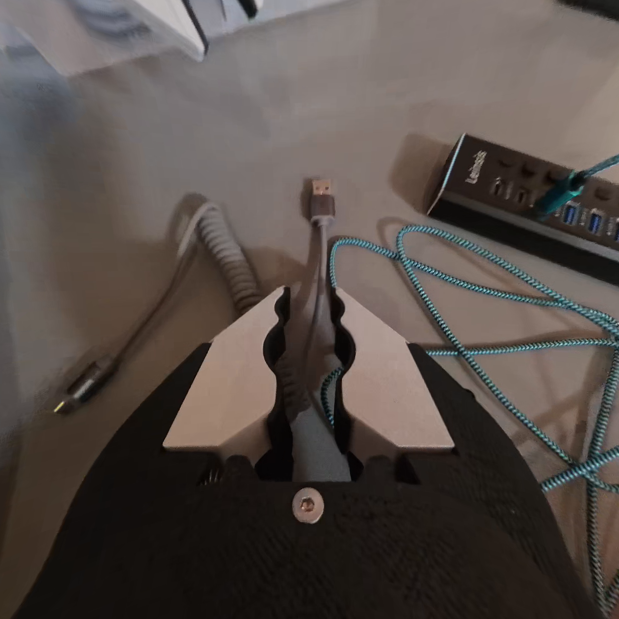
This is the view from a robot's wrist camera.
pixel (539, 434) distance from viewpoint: 5 inches
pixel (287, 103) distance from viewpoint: 8 inches
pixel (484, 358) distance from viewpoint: 6 inches
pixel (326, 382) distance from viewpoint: 6 inches
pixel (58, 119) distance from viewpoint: 8 inches
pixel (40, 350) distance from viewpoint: 6 inches
